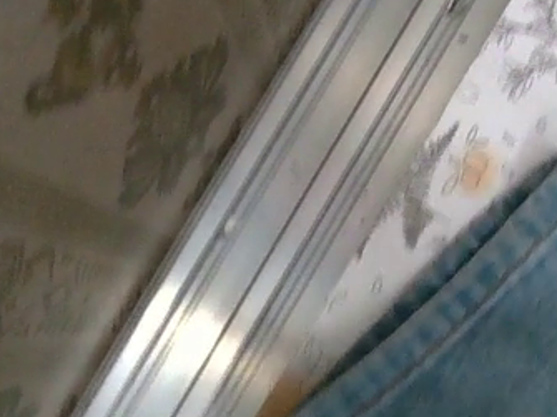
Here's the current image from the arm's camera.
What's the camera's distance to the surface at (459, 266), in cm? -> 23.1 cm.
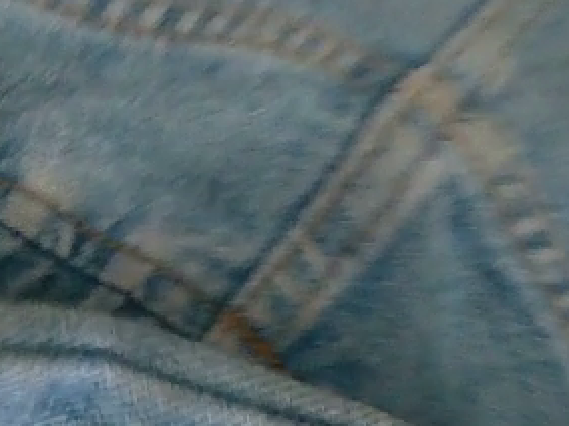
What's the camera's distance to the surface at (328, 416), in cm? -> 10.5 cm.
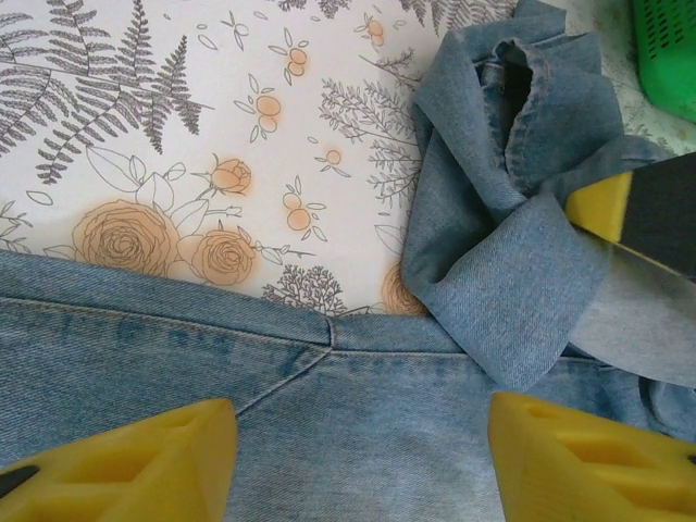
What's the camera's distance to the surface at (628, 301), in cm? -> 23.3 cm.
